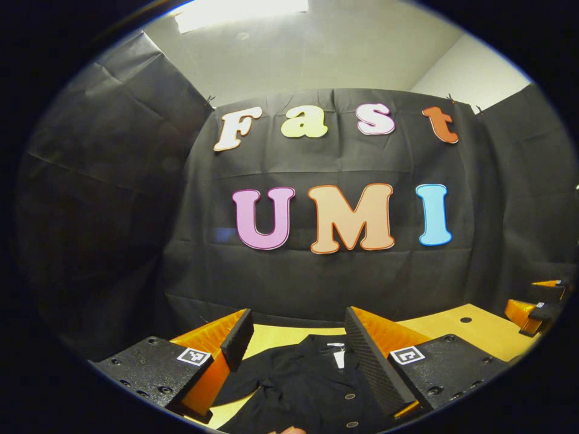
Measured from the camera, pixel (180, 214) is 853 mm away.
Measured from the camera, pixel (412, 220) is 629 mm away.
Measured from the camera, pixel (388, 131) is 667 mm away.
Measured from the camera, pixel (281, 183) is 780 mm away.
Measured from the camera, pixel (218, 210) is 844 mm away.
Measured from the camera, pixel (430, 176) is 622 mm away.
